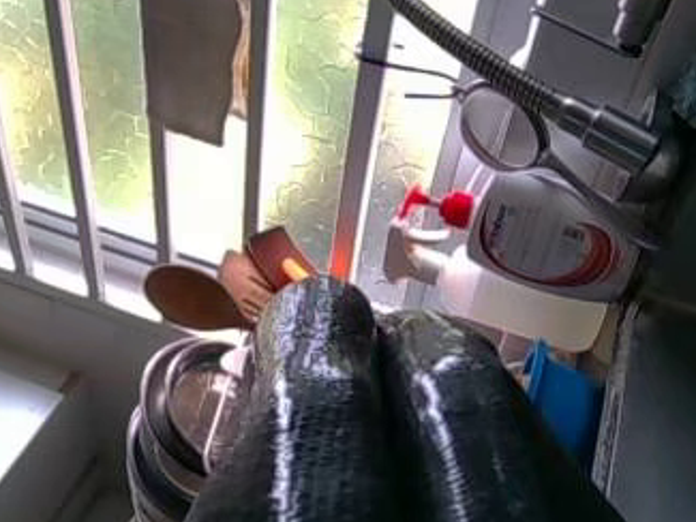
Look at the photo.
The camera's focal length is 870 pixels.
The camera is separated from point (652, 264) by 65.7 centimetres.
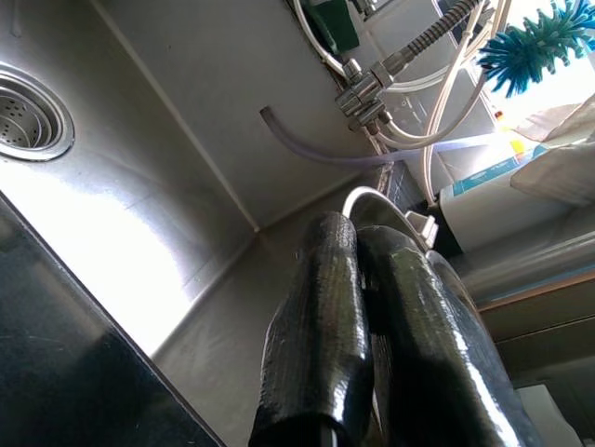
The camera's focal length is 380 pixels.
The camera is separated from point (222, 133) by 53.2 centimetres.
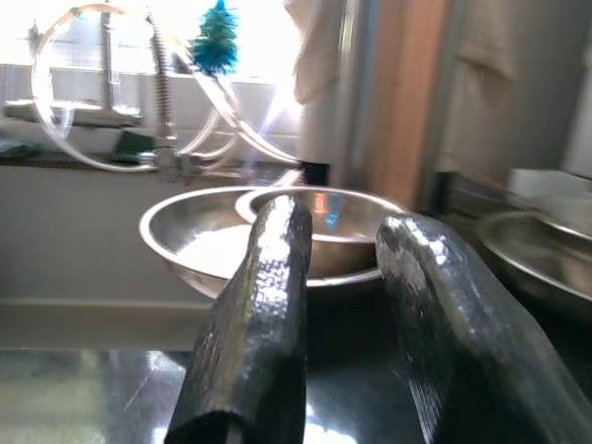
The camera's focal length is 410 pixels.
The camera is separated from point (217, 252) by 29.5 centimetres.
